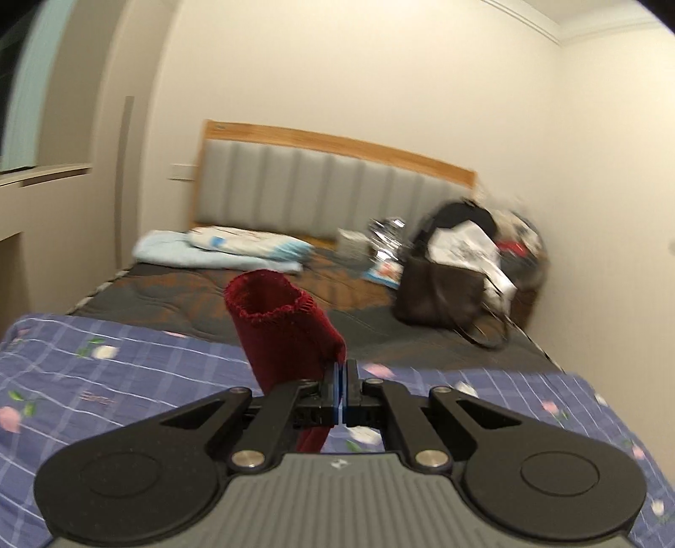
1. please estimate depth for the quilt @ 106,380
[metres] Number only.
0.386
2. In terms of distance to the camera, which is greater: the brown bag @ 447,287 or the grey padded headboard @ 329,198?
grey padded headboard
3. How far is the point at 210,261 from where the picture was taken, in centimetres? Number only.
99.9
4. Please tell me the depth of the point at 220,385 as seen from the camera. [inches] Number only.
18.0
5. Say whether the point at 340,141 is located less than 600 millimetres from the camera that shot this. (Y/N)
N
